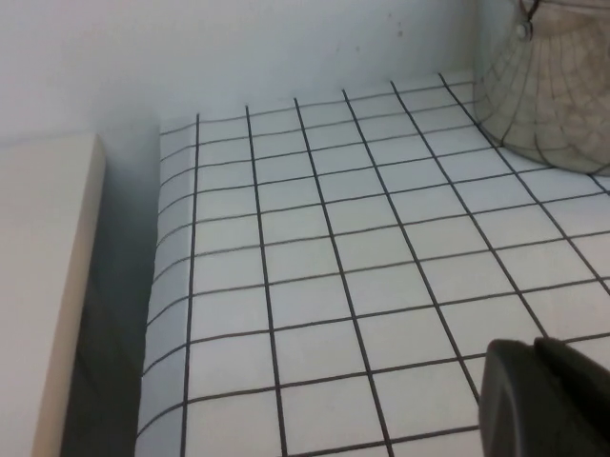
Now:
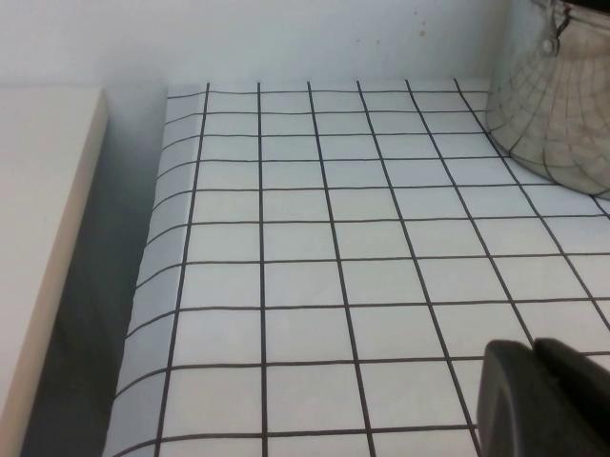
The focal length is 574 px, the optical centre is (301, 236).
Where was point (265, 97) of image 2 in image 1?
[254, 120]
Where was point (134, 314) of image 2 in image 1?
[148, 352]
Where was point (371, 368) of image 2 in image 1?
[384, 378]
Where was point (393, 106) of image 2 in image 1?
[381, 110]
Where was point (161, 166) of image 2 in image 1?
[161, 202]
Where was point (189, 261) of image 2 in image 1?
[195, 293]
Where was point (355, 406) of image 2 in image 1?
[372, 417]
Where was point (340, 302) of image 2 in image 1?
[347, 314]
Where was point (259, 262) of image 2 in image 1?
[264, 285]
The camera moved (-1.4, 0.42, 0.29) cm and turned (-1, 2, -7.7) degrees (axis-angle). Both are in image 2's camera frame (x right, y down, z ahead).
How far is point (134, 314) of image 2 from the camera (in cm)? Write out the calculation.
Same point in image 1: (148, 352)
Lens distortion: small
Corrected for the turn = (148, 352) rotated by (1, -2, 7.7) degrees = (113, 320)
Parallax in x = 113 - 134 = -21 px
Pixels from centre = 113 - 301 = -188 px
Depth = (focal length * move right - pixels from centre * move ahead) / parallax = (574 * (-1.4) - (-188) * 0.29) / (-21) = (-803.6 - (-54.52)) / (-21) = -749.08 / (-21) = 35.7 cm
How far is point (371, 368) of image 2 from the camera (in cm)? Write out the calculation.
Same point in image 1: (384, 378)
Lens distortion: small
Corrected for the turn = (384, 378) rotated by (1, -2, 7.7) degrees = (344, 375)
Parallax in x = 344 - 371 = -27 px
Pixels from centre = 344 - 301 = 43 px
Depth = (focal length * move right - pixels from centre * move ahead) / parallax = (574 * (-1.4) - 43 * 0.29) / (-27) = (-803.6 - 12.47) / (-27) = -816.07 / (-27) = 30.2 cm
